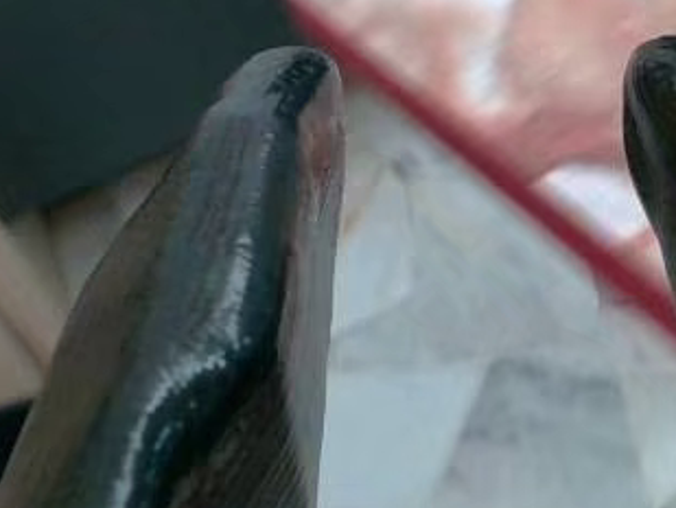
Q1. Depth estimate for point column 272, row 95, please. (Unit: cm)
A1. approximately 7.7 cm

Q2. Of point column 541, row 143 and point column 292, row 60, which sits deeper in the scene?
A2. point column 541, row 143

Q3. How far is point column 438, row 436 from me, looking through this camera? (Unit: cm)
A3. approximately 101.9 cm

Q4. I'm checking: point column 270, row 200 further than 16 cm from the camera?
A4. no

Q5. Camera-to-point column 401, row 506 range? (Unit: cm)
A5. approximately 97.8 cm

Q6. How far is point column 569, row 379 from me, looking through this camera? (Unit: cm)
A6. approximately 102.4 cm

